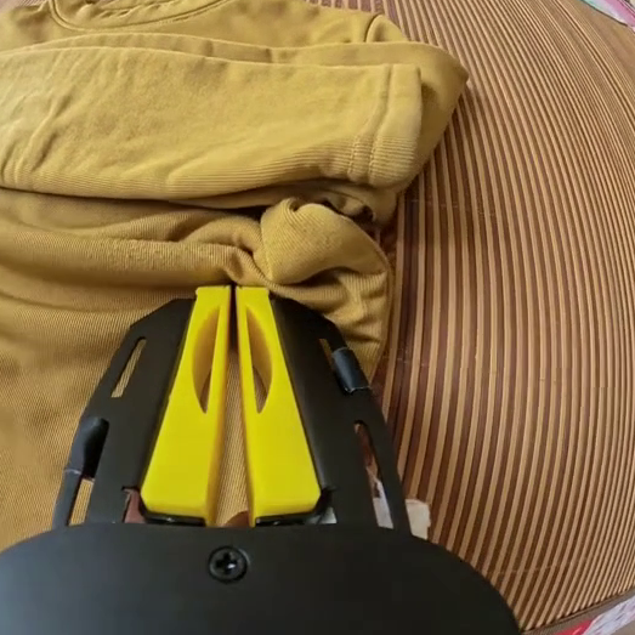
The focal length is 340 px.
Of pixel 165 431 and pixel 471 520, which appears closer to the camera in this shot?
pixel 165 431

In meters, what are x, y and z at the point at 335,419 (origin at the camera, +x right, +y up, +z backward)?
(0.005, -0.024, -0.080)

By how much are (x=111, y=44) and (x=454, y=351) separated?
0.354 meters

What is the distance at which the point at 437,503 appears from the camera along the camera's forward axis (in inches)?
6.56

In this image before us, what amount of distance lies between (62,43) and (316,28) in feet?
0.803

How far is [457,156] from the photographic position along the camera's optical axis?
0.742ft

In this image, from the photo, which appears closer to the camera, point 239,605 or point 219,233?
point 239,605

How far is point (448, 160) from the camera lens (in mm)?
223

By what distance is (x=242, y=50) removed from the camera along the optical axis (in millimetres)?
215

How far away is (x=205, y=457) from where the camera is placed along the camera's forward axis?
6.5 cm

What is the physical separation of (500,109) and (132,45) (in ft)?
1.051

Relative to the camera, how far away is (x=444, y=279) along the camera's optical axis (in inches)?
7.87

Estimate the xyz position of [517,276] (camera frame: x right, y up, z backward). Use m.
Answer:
(0.132, 0.025, -0.206)

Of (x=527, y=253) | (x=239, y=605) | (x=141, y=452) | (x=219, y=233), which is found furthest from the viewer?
(x=527, y=253)

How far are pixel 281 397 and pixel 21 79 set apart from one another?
0.346m

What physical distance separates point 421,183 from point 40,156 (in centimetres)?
25.0

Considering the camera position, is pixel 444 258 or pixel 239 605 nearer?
pixel 239 605

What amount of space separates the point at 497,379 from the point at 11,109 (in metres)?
0.400

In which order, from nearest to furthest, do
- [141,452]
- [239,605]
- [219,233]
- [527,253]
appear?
[239,605]
[141,452]
[219,233]
[527,253]

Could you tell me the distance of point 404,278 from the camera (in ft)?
0.642

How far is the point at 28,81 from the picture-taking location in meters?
0.170

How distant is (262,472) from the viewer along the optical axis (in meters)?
0.066

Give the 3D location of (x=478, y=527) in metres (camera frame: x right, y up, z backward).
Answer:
(0.098, -0.116, -0.166)
